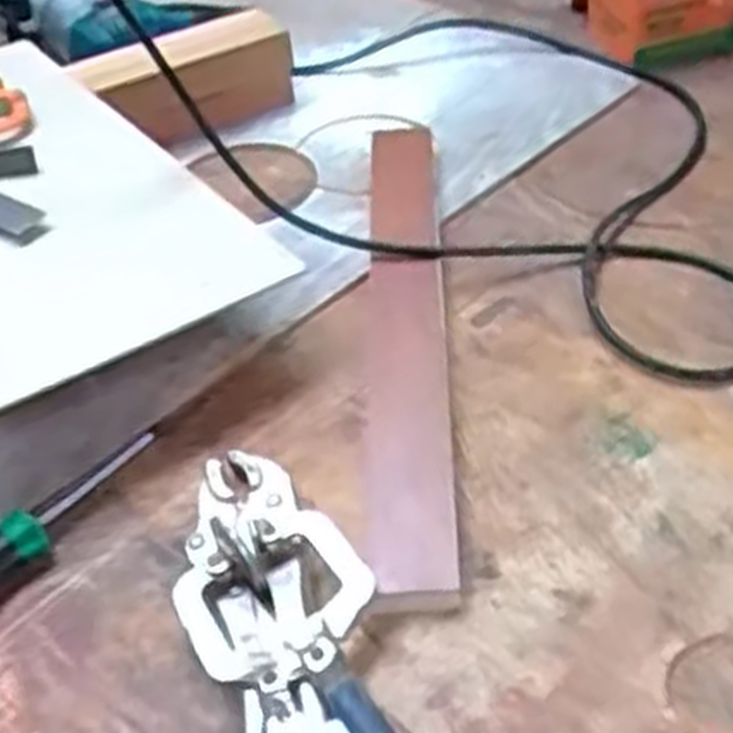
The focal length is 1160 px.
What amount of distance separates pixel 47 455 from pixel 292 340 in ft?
0.55

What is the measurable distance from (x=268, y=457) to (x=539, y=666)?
0.677 feet

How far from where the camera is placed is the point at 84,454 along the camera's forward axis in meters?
0.67

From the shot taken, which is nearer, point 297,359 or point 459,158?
point 297,359

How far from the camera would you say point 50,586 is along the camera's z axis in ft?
2.04

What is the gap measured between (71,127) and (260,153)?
153mm

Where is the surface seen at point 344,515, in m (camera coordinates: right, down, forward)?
(-0.012, 0.080, 0.627)

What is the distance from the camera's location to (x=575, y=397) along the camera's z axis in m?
0.68

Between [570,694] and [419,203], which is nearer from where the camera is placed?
[570,694]

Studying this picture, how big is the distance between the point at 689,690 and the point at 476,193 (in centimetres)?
41.5

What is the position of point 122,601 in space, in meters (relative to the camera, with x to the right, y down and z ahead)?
(-0.127, 0.122, 0.610)

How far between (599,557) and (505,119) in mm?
416

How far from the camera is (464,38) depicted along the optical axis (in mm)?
971

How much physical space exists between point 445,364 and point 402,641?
0.18 m

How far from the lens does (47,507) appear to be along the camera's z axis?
65.3 centimetres

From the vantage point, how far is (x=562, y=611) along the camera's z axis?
578 mm

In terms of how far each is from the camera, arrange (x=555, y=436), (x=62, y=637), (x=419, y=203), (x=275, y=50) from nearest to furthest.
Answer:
(x=62, y=637)
(x=555, y=436)
(x=419, y=203)
(x=275, y=50)

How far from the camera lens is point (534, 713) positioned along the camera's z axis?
1.768 ft

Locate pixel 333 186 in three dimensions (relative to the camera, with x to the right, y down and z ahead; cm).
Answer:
(-2.4, -13.3, 86.0)

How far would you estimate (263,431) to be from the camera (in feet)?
2.27

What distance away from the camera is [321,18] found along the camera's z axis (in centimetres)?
106.1

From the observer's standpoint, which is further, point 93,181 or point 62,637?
point 93,181

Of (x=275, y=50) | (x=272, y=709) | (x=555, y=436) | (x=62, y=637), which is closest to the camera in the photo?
(x=272, y=709)
